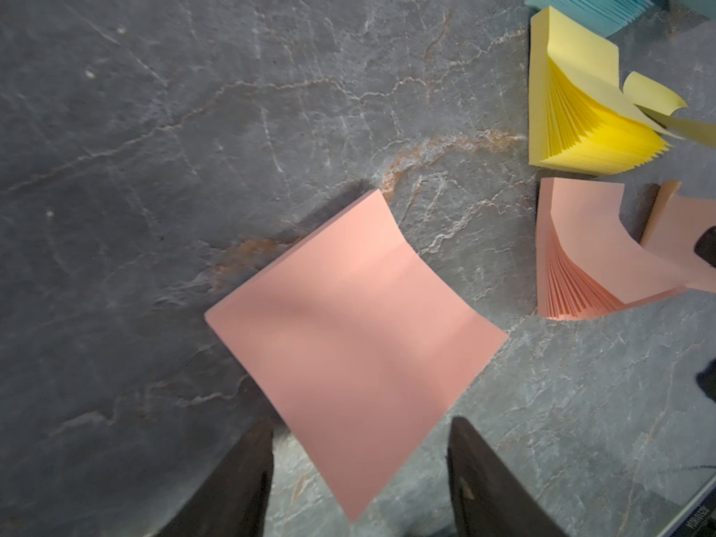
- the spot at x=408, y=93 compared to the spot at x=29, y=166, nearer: the spot at x=29, y=166
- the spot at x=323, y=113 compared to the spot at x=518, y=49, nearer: the spot at x=323, y=113
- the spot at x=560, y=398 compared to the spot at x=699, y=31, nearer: the spot at x=560, y=398
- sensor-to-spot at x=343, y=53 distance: 121 millimetres
